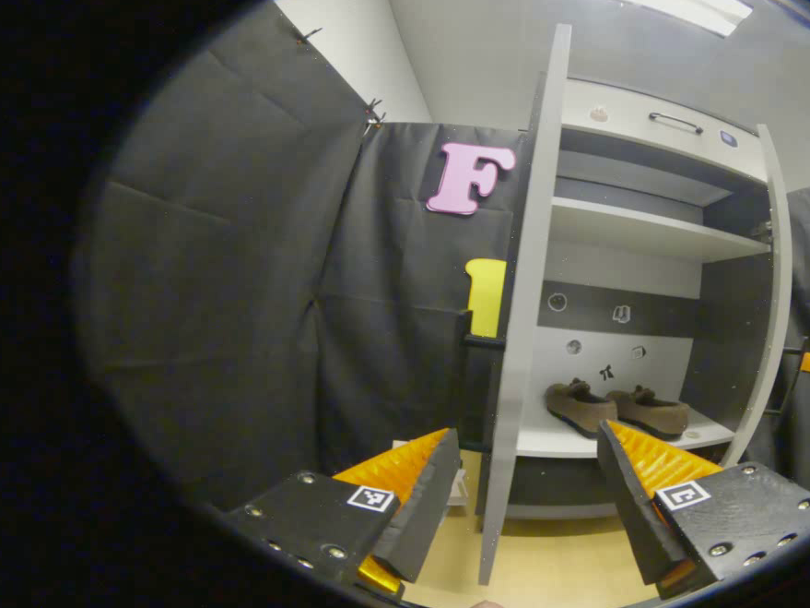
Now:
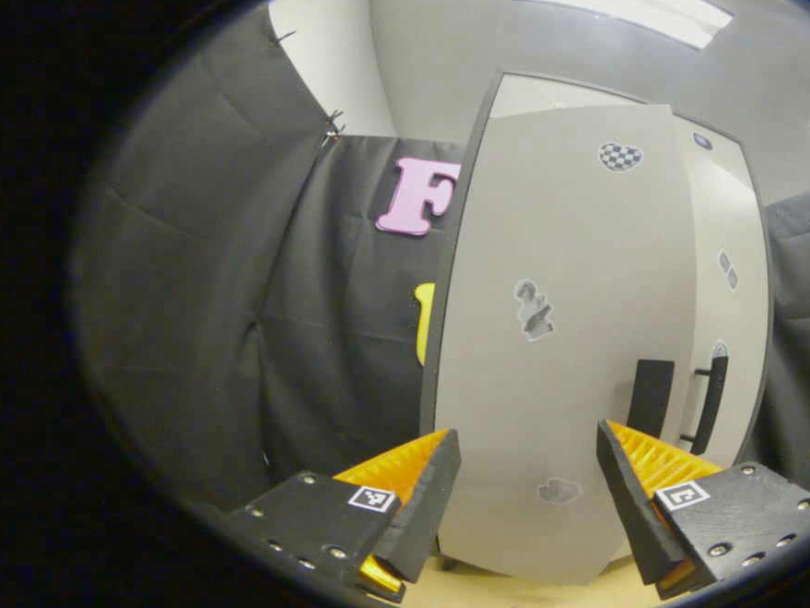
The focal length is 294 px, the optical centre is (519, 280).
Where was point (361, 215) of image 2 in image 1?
[412, 197]
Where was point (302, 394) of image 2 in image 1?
[358, 366]
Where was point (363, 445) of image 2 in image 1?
[412, 414]
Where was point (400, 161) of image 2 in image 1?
[445, 147]
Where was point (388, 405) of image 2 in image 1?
[441, 374]
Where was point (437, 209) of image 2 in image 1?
[483, 191]
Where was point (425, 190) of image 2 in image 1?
[471, 173]
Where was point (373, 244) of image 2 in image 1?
[425, 223]
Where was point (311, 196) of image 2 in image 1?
[360, 181]
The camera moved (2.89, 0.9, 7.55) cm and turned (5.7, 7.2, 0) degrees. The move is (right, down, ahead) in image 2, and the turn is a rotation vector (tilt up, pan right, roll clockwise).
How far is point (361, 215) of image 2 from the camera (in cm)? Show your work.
Match in image 1: (412, 197)
Lens distortion: too large to triangulate
Depth ≈ 91.7 cm
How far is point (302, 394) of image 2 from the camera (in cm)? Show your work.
Match in image 1: (358, 366)
Lens distortion: too large to triangulate
Depth ≈ 68.6 cm
